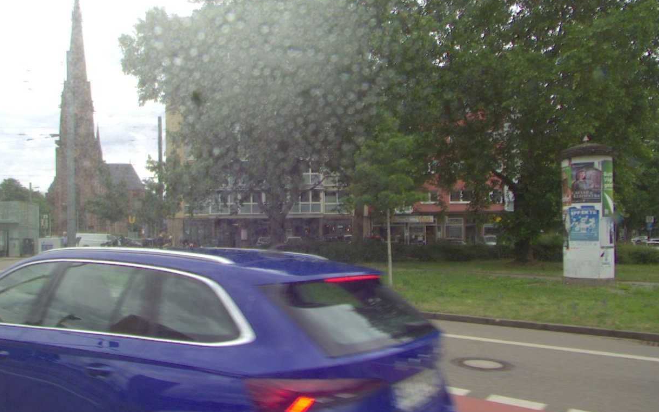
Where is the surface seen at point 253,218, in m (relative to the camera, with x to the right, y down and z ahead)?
(-7.73, 1.19, 53.04)

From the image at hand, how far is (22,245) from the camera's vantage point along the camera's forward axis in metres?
39.3

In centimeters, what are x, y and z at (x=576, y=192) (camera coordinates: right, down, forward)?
(744, -35, 1756)

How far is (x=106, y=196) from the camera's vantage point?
2989cm

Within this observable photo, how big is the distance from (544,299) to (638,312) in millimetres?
3056

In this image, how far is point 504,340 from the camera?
884 centimetres

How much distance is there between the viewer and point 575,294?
51.7 ft

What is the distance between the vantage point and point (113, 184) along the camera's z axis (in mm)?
30352

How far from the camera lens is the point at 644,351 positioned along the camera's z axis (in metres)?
8.24

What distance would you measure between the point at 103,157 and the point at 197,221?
22990mm

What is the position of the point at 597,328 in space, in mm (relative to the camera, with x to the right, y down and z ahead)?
(4507, 2025, 9718)

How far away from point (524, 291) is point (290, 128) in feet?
52.1

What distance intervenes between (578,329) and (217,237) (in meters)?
46.0

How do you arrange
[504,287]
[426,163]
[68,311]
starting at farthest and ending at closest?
[426,163]
[504,287]
[68,311]

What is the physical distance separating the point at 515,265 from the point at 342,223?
86.1 ft

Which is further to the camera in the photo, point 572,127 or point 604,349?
point 572,127

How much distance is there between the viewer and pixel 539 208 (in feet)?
88.8

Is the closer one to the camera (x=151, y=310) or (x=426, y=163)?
(x=151, y=310)

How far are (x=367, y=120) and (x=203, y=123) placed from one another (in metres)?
17.3

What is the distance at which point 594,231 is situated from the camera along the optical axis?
17235mm

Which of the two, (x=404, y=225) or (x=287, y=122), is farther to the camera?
(x=404, y=225)

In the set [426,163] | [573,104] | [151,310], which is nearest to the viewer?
[151,310]

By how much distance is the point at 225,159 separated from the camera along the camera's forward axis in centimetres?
3951
